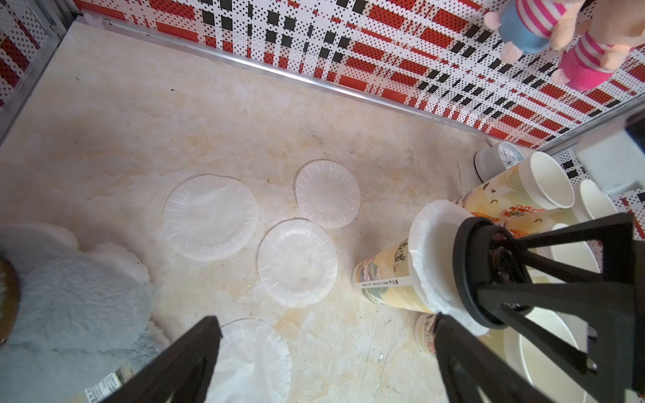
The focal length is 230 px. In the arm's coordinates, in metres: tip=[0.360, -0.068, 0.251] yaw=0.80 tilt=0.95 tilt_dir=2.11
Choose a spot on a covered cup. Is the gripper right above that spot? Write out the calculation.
Covered cup: at (383, 275)
Where the gripper would land: (265, 317)
Error right in the picture ≈ 0.123 m
Error up in the picture ≈ 0.043 m
Picture right, in the arm's axes = (cos(yaw), sin(yaw)) = (cos(0.80), sin(0.80)) = (0.697, 0.717)
Picture up, in the arm's axes = (-sin(yaw), cos(yaw)) = (-0.717, 0.697)
Move = error right · picture right + error up · picture up = 0.123 · (0.697, 0.717) + 0.043 · (-0.717, 0.697) = (0.055, 0.118) m
New position = tip + move = (0.360, -0.068) + (0.055, 0.118) = (0.415, 0.050) m
Distance to move = √(0.055² + 0.118²) = 0.130 m
Lined up (within 0.02 m)? 0.130 ≥ 0.02, so no
